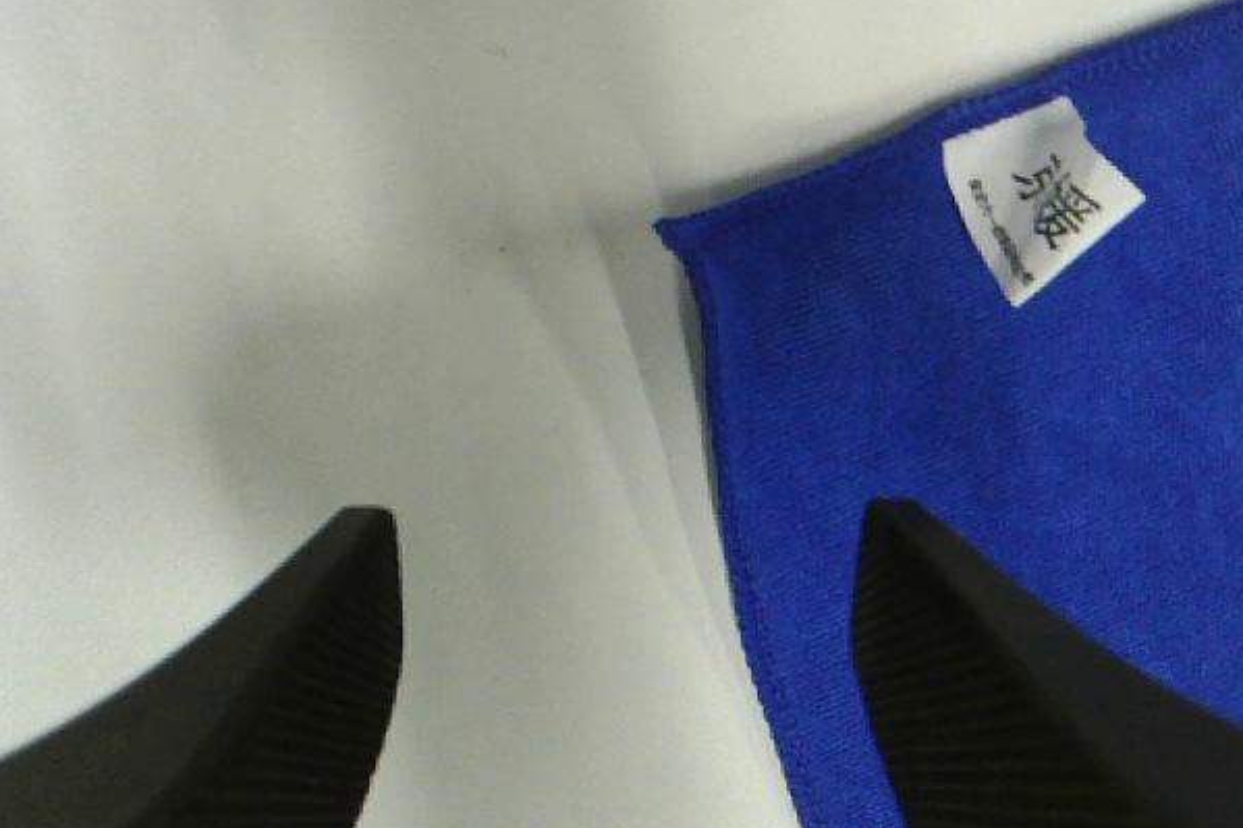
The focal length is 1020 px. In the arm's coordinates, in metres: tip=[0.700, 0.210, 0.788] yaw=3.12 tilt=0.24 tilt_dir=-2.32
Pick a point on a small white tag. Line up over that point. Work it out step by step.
Small white tag: at (1036, 194)
Spot straight below the gripper: (556, 412)
Gap right in the picture ≈ 0.087 m
Gap up in the picture ≈ 0.042 m
Picture right, in the arm's axes = (cos(yaw), sin(yaw)) = (cos(3.12), sin(3.12)) = (-1.000, 0.022)
Picture up, in the arm's axes = (-sin(yaw), cos(yaw)) = (-0.022, -1.000)
Move = gap right × picture right + gap up × picture up = 0.087 × (-1.000, 0.022) + 0.042 × (-0.022, -1.000) = (-0.088, -0.040) m
New position = tip + move = (0.700, 0.210) + (-0.088, -0.040) = (0.612, 0.170) m
Length of the move = √((-0.088)² + (-0.040)²) = 0.097 m
Lined up to begin with (within 0.02 m)? 0.097 ≥ 0.02, so no
